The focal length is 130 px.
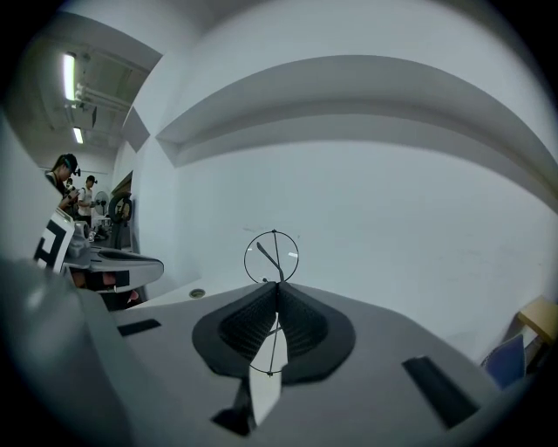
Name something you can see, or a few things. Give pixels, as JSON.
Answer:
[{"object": "glasses", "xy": [272, 257]}]

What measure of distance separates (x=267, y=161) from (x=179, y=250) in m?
0.653

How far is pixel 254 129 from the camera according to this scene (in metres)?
0.355

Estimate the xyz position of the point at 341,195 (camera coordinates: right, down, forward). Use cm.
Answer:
(14.2, -5.9, 28.7)

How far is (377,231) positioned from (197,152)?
2.264ft

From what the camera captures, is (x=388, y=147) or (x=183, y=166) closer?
(x=388, y=147)

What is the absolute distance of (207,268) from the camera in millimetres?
509

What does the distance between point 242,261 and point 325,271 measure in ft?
0.866

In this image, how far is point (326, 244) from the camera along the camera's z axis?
312mm

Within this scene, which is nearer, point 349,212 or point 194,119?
point 349,212

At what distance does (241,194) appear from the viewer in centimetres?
39.7

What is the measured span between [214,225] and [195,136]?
0.421 meters

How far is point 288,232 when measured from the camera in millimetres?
349

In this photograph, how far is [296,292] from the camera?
0.284 ft

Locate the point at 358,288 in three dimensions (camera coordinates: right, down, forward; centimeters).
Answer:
(20.2, 17.2, 28.7)

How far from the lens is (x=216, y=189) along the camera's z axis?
439 millimetres

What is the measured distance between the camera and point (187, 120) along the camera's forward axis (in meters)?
0.356
